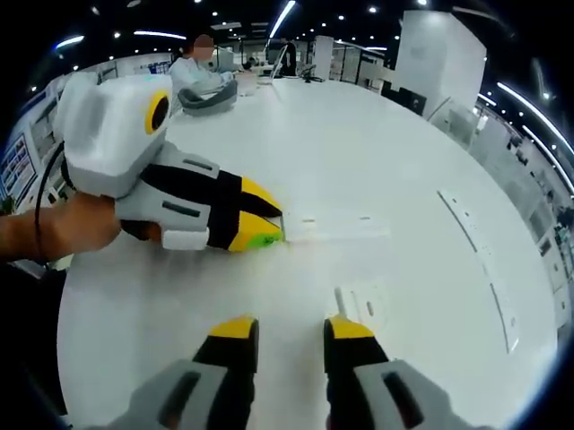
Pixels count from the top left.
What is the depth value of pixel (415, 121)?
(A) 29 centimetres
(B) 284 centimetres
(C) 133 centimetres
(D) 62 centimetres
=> (D) 62 centimetres
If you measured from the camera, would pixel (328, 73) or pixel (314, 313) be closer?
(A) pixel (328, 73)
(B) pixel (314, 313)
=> (B) pixel (314, 313)
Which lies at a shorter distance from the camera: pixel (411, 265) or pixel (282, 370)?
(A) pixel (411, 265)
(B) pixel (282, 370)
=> (B) pixel (282, 370)
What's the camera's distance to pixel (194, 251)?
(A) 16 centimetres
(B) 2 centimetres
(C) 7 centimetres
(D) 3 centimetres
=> (A) 16 centimetres
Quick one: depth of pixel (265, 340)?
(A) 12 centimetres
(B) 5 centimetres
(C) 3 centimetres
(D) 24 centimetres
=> (A) 12 centimetres
